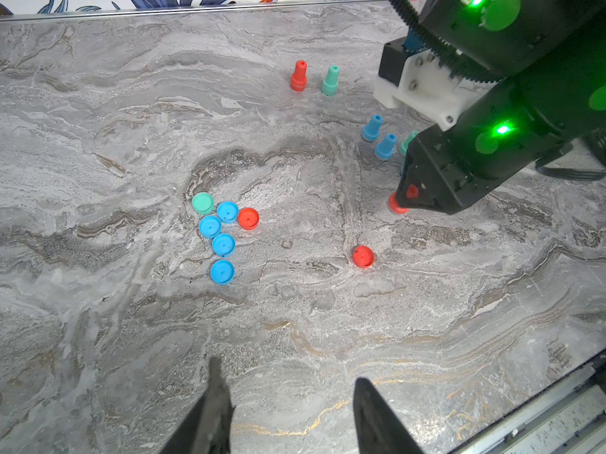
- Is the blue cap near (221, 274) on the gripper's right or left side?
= left
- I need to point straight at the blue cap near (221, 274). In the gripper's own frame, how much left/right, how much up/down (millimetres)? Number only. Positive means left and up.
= (+79, -89)
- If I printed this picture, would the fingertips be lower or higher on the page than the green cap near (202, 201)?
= lower
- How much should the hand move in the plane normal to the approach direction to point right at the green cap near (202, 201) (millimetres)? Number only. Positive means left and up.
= (+111, -33)
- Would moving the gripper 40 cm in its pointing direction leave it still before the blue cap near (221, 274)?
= no
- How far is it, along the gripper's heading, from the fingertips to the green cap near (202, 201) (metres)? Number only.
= 0.267
